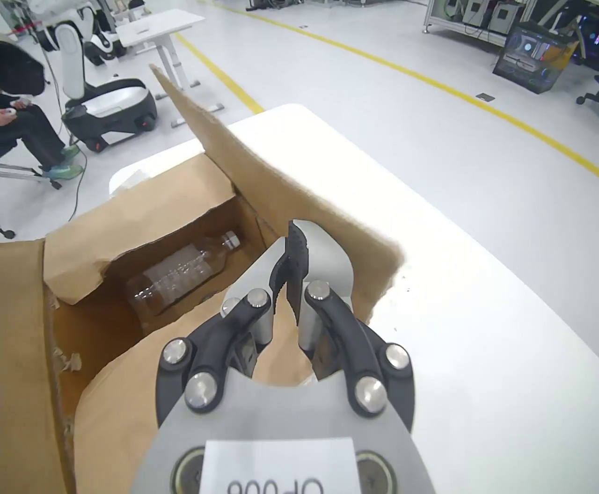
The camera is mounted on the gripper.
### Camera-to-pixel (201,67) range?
~254 cm

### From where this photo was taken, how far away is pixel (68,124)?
~152 cm

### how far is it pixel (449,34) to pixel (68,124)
~400 cm

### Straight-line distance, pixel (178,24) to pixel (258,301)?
~218 cm

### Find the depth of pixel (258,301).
~8 cm

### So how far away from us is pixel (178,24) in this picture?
~144 cm

